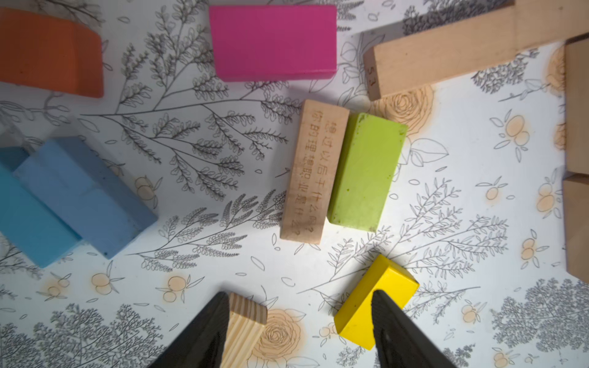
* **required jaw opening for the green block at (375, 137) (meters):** 0.03
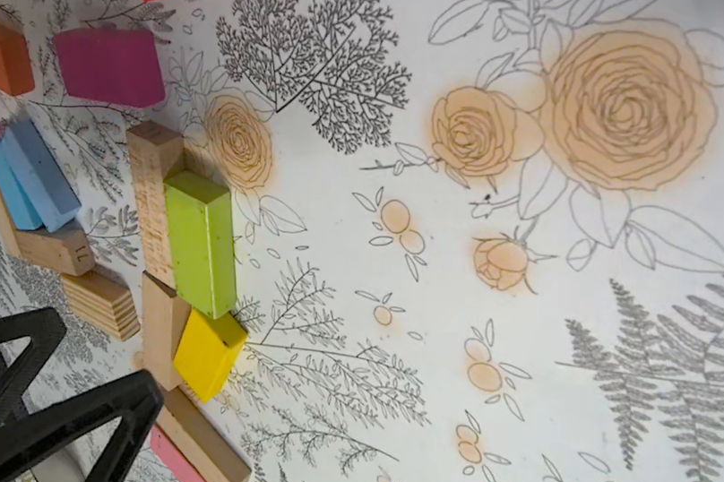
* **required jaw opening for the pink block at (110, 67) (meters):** 0.03
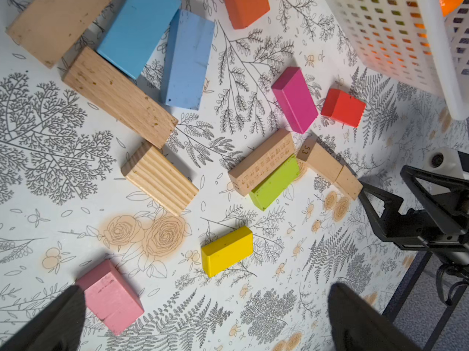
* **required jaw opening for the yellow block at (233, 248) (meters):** 0.03
